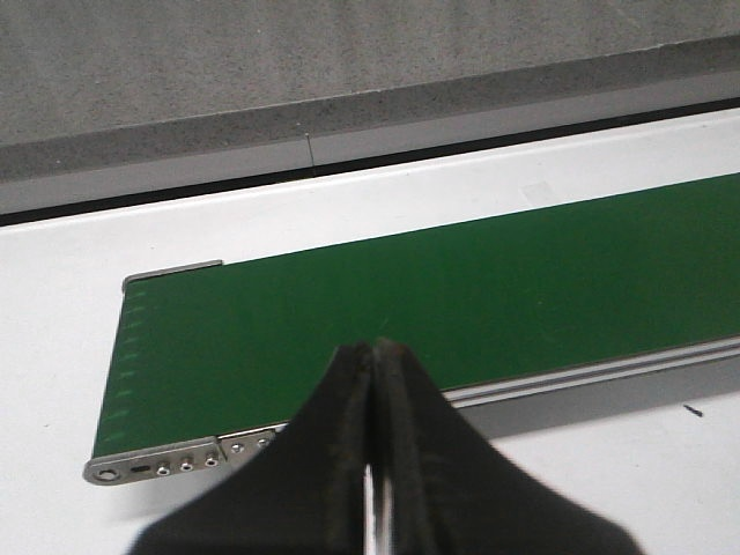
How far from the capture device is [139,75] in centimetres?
63.1

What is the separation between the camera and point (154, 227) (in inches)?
23.42

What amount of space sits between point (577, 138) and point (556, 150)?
3.6 cm

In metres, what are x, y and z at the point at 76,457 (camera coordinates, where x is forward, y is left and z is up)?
(0.410, 0.211, -0.147)

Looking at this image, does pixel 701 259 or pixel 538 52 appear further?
pixel 538 52

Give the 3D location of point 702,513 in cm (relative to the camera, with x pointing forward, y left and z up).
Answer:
(34.9, -20.3, -16.1)

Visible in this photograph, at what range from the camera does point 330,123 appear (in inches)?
23.17

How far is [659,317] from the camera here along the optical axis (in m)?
0.373

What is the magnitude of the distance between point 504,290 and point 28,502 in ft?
1.178

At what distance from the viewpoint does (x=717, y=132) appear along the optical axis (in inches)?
24.67

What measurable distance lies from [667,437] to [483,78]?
0.367 meters

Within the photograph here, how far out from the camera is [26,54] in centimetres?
67.6

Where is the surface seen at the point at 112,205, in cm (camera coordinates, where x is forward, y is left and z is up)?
(62.7, 28.4, 5.1)

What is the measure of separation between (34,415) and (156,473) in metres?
0.162

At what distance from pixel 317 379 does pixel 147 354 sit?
0.121 metres

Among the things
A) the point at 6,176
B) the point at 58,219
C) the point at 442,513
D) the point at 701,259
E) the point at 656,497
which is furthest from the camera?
the point at 58,219

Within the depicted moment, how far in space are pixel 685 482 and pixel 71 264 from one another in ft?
1.809

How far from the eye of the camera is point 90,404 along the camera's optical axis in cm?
44.1

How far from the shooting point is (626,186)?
57.6 centimetres

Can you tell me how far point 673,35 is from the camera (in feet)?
1.939

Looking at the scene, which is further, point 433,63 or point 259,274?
point 433,63

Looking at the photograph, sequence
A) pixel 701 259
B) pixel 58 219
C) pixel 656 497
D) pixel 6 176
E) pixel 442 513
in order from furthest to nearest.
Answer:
pixel 58 219 → pixel 6 176 → pixel 701 259 → pixel 656 497 → pixel 442 513
